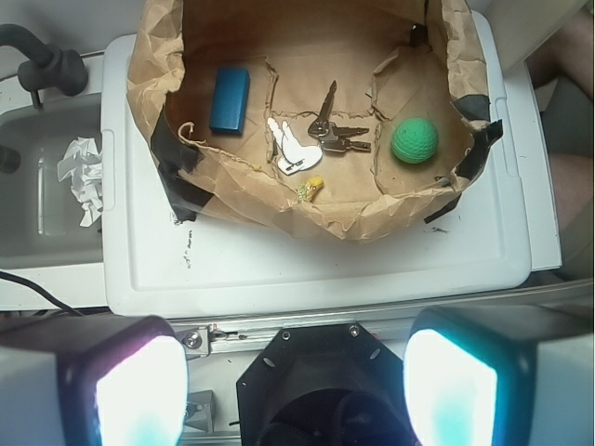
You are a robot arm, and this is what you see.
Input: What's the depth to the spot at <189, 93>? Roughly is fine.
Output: 0.29 m.
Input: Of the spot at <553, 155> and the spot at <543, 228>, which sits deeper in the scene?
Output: The spot at <553, 155>.
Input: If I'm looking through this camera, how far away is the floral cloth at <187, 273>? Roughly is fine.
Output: This photo doesn't show any floral cloth.
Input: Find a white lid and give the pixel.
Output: <307, 265>
